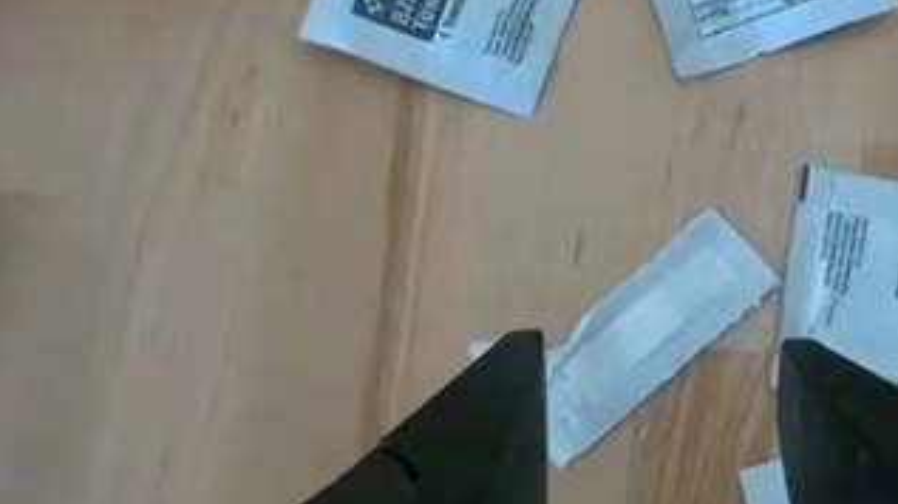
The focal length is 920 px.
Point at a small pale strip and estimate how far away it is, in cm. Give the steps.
Pixel: (650, 327)
Opposite edges: (602, 297), (673, 378)
Apparent size = √((673 − 602)² + (378 − 297)²) = 108 px
True size ≈ 2.2 cm
Depth = focal length × true size / apparent size = 920 × 2.2 / 108 = 18.7 cm
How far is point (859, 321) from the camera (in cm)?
19.1
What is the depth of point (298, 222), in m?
0.203
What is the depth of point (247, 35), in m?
0.212
